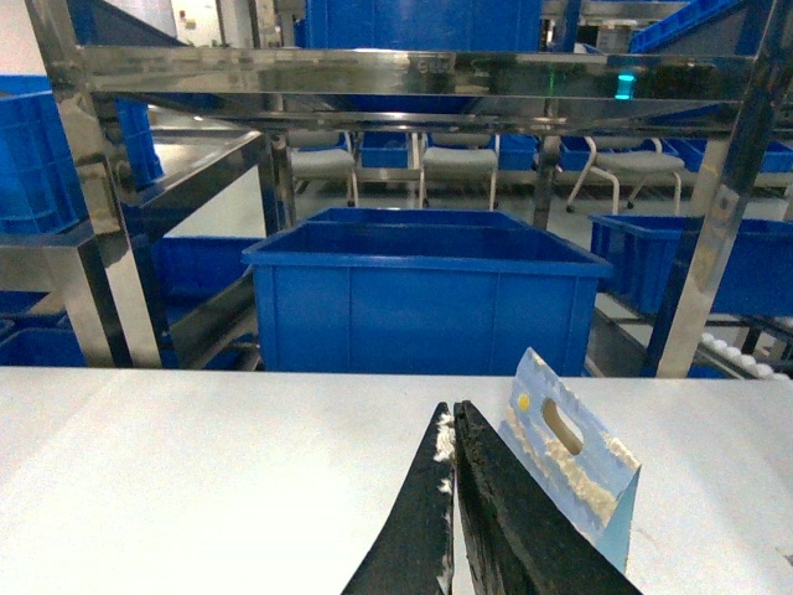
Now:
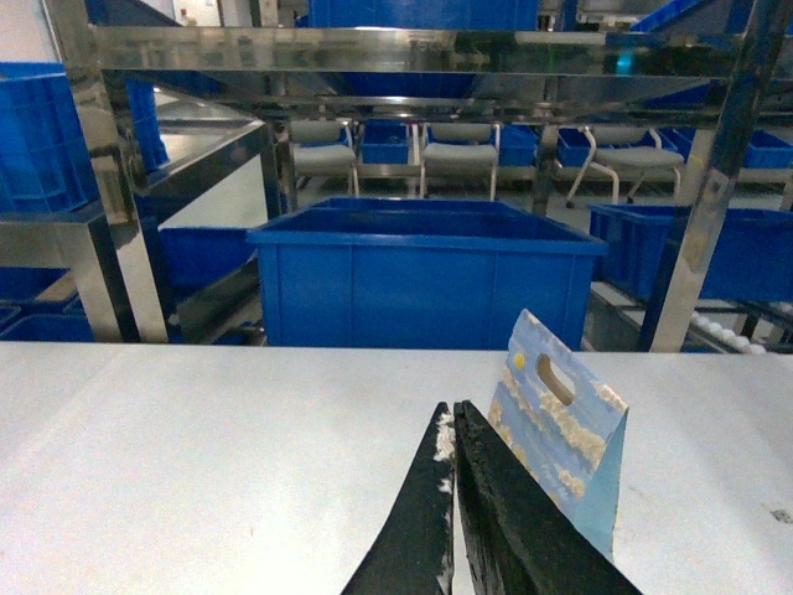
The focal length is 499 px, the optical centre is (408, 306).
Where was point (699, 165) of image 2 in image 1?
[707, 188]
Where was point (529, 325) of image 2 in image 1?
[534, 366]
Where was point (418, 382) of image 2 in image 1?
[417, 410]
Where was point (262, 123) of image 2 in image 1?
[259, 133]
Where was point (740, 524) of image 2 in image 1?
[753, 570]
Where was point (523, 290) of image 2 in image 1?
[526, 311]
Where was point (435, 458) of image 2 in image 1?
on the gripper
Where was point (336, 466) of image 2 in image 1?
[333, 504]
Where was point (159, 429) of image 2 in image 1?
[150, 463]
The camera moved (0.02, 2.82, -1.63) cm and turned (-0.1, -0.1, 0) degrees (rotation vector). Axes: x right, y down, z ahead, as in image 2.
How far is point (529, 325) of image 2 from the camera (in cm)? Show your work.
Same point in image 1: (534, 366)
Lens distortion: small
Without the rotation = (534, 366) rotated by (0.1, 0.1, 0) degrees = (535, 365)
Disparity in y = 365 − 325 = 40 px
Pixels from centre = 365 − 306 = 59 px
Depth = (focal length × move down − pixels from centre × move ahead) / disparity = (499 × 2.82 − 59 × (-1.63)) / 40 = (1407.18 − (-96.17)) / 40 = 1503.35 / 40 = 37.6 cm
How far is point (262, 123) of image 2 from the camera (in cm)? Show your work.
Same point in image 1: (259, 133)
Lens distortion: small
Without the rotation = (259, 133) rotated by (0.1, 0.1, 0) degrees = (260, 132)
Disparity in y = 132 − 123 = 9 px, too small to triangulate
Depth by eye ≈ 119.7 cm
